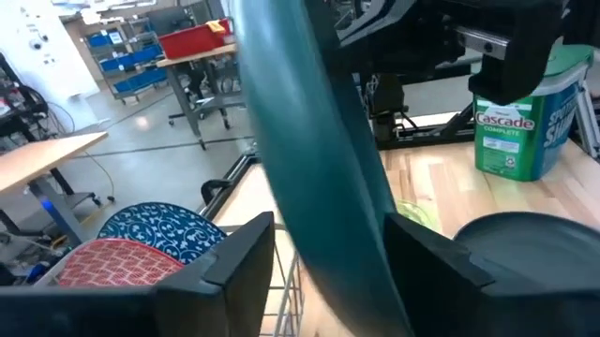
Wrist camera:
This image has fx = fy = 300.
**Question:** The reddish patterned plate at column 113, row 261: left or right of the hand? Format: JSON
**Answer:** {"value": "left"}

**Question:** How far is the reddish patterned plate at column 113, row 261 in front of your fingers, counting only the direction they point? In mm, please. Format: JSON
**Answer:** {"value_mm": 146}

